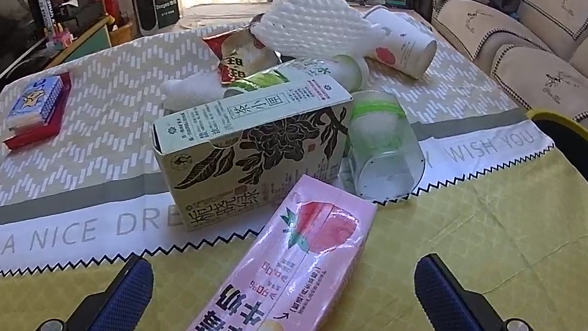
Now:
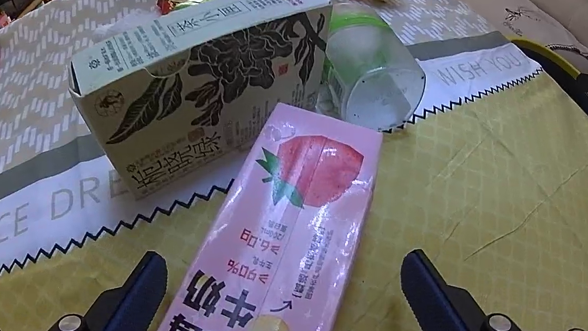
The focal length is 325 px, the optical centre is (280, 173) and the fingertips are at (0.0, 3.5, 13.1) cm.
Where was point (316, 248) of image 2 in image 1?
[312, 281]
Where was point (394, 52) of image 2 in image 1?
[404, 137]
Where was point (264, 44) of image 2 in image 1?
[297, 129]
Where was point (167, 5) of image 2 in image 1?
[226, 72]
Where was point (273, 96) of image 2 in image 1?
[302, 166]
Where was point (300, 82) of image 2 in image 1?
[325, 157]
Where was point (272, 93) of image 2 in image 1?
[301, 164]
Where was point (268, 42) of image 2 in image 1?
[300, 128]
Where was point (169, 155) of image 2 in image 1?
[219, 202]
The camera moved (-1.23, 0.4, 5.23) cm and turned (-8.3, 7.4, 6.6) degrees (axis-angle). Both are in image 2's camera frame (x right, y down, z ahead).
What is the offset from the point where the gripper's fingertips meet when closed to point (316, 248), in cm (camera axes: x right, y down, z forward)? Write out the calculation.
Same point in image 1: (312, 281)
Lens distortion: small
Without the rotation = (312, 281) rotated by (8.3, -7.4, -6.6) degrees = (279, 229)
Disparity in x = 279 - 316 = -37 px
Pixels from centre = 279 - 280 = -1 px
Depth = (focal length · move right - pixels from centre · move ahead) / disparity = (325 · (-1.23) - (-1) · 5.23) / (-37) = (-399.75 - (-5.23)) / (-37) = -394.52 / (-37) = 10.7 cm
Right of the camera = (x - centre x) · depth / focal length = (316 - 280) · 10.7 / 325 = 1.2 cm
Down from the camera = (y - centre y) · depth / focal length = (248 - 173) · 10.7 / 325 = 2.5 cm
From the fingertips = (right, down, depth) - fingertips = (1.2, 2.5, 10.7) - (0.0, 3.5, 13.1) = (1.2, -1.0, -2.4) cm
Between the fingers? maybe
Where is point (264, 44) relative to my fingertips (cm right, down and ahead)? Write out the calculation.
Same point in image 1: (297, 129)
Lens distortion: too large to triangulate
Depth ≈ 13.9 cm
Right of the camera ≈ -0.7 cm
Down from the camera ≈ -5.9 cm
From the fingertips = (right, down, depth) - fingertips = (-0.7, -5.9, 13.9) - (0.0, 3.5, 13.1) = (-0.7, -9.4, 0.8) cm
Between the fingers? no
